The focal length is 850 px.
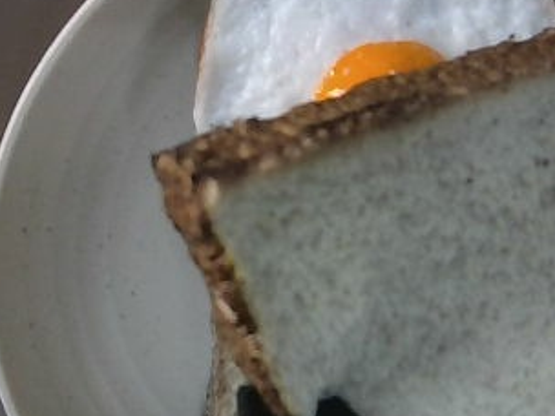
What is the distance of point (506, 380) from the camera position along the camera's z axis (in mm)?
163

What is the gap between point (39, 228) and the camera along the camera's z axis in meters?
0.204

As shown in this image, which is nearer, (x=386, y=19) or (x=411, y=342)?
(x=411, y=342)

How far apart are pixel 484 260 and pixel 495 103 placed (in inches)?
1.11

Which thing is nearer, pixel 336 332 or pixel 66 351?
pixel 336 332

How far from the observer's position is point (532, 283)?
0.523ft

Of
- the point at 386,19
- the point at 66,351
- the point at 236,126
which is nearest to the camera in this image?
the point at 236,126

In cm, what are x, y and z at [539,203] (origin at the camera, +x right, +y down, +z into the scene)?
(4.7, -0.1, 15.5)

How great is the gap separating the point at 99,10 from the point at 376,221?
0.086m

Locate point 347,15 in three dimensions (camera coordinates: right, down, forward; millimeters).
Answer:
(16, -44, 191)

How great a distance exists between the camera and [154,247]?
0.223 metres

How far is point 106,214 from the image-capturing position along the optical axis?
0.704 feet

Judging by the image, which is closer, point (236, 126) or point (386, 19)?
point (236, 126)

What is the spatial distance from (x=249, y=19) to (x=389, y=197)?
7.2 cm

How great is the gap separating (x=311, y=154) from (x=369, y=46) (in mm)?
71

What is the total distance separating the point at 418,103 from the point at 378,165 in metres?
0.012

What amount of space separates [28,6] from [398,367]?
0.425 feet

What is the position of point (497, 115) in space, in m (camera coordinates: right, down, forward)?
(0.037, -0.016, 0.144)

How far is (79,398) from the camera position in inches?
8.72

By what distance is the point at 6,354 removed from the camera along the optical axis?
20.6 centimetres

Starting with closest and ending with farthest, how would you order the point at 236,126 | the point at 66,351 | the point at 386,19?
the point at 236,126
the point at 386,19
the point at 66,351

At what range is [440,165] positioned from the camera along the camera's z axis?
14.1 centimetres

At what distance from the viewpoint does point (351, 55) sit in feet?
0.627
